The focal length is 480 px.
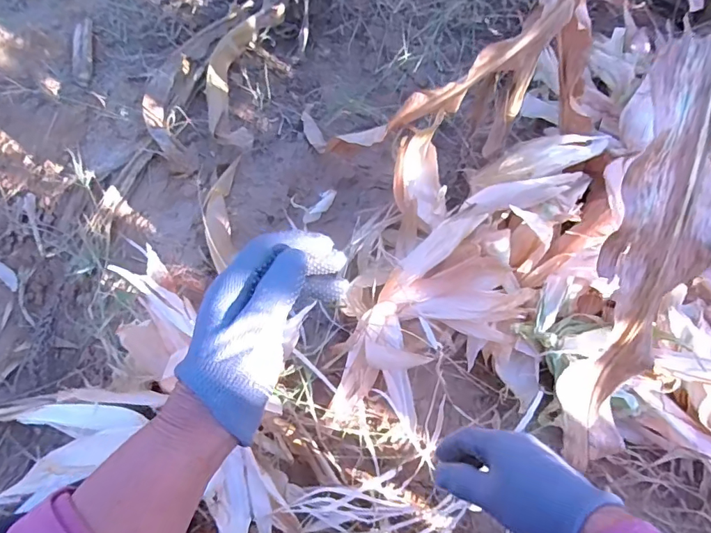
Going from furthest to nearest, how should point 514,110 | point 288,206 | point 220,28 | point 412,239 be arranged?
point 220,28 → point 288,206 → point 412,239 → point 514,110

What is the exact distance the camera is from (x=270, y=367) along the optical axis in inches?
11.13

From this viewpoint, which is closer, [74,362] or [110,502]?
[110,502]

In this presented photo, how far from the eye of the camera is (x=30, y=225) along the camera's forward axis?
88.8 cm

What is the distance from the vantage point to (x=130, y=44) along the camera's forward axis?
1067 millimetres

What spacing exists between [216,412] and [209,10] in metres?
1.078

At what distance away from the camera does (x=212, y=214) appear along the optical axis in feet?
2.692

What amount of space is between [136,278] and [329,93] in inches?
23.99

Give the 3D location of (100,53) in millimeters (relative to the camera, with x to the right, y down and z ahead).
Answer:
(-566, -474, 1066)

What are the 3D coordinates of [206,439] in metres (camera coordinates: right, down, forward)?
(-0.083, 0.097, 0.268)

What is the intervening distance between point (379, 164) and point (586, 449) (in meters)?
0.639

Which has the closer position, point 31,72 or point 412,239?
point 412,239

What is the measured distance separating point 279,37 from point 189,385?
101.6cm

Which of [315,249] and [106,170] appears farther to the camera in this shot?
[106,170]

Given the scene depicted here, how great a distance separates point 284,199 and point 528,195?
426 mm

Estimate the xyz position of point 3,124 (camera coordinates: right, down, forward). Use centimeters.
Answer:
(-75.3, -30.4, 102.6)

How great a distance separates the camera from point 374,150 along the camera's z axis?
96.4 cm

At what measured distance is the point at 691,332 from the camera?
662mm

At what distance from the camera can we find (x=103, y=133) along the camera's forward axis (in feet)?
3.130

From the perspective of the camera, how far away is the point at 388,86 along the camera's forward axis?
0.974 meters

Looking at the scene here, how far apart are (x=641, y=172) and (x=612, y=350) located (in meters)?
0.183

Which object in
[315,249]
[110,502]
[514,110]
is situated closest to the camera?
[110,502]

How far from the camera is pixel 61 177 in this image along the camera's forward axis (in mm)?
915
